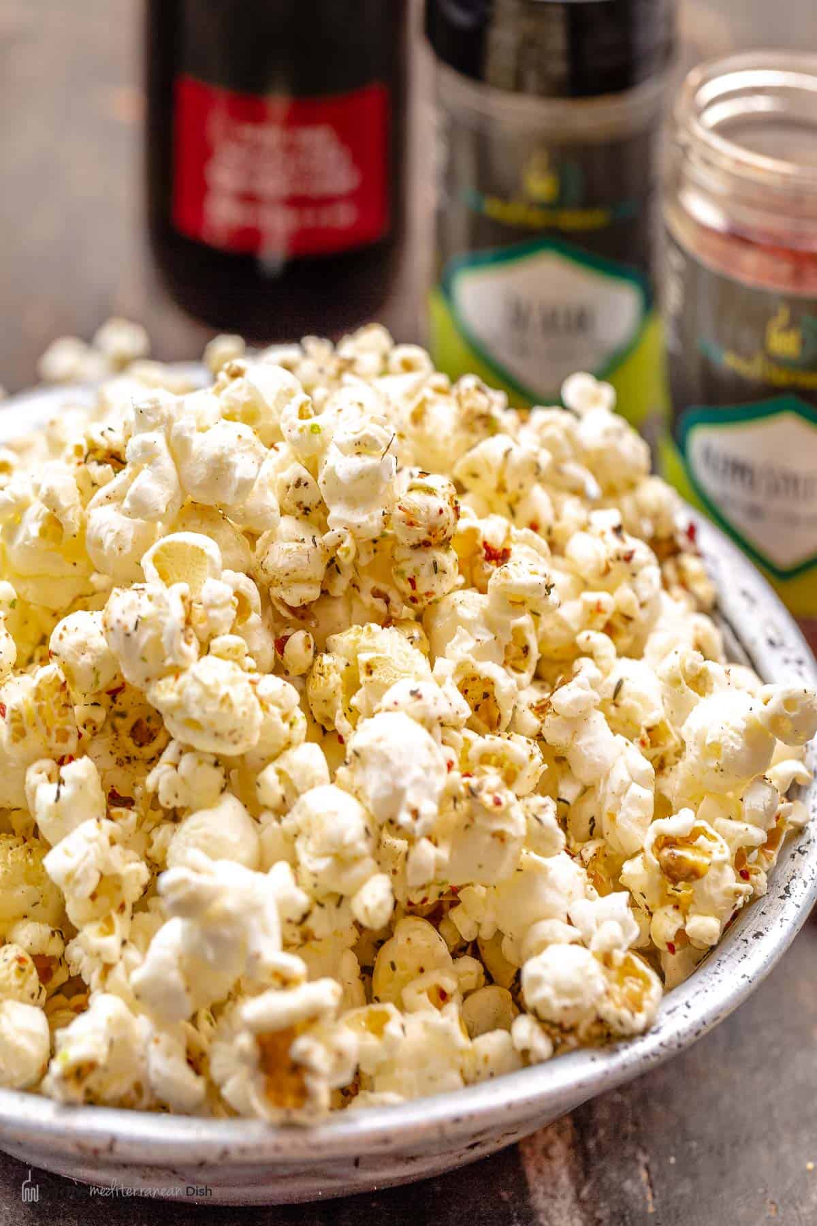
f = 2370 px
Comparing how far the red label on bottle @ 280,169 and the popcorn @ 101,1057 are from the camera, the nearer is the popcorn.
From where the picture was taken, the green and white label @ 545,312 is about 0.564 metres away.
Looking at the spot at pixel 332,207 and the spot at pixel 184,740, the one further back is the spot at pixel 332,207.
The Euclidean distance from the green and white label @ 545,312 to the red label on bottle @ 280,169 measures 0.083 metres.
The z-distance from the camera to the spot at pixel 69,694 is 0.394 metres.
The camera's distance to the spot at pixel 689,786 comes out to 0.408 metres.
